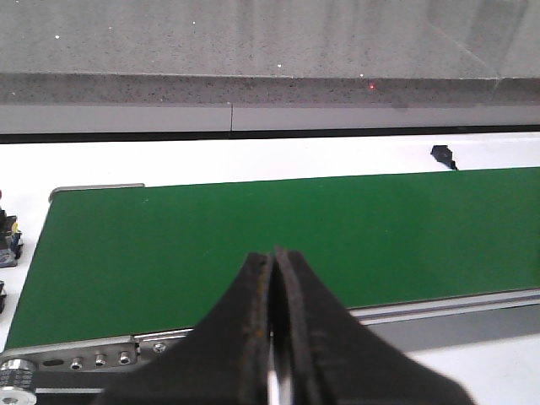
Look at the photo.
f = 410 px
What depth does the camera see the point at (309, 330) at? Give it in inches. Depth: 2.8 inches.
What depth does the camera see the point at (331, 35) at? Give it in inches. Depth: 26.9 inches.
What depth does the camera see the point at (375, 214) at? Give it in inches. Depth: 15.2 inches.
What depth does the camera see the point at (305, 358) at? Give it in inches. Depth: 2.5 inches.
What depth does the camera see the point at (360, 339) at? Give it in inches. Depth: 2.7 inches.
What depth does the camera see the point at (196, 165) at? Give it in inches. Depth: 21.0 inches.
